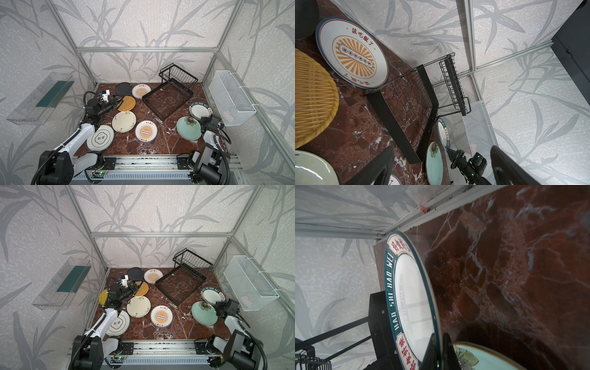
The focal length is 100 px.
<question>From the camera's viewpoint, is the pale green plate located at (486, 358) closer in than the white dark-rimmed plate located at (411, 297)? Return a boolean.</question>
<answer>True</answer>
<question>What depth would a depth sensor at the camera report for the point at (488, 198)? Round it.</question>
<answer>10 cm or so.</answer>
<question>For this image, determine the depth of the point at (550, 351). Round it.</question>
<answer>The point at (550, 351) sits about 8 cm away.</answer>
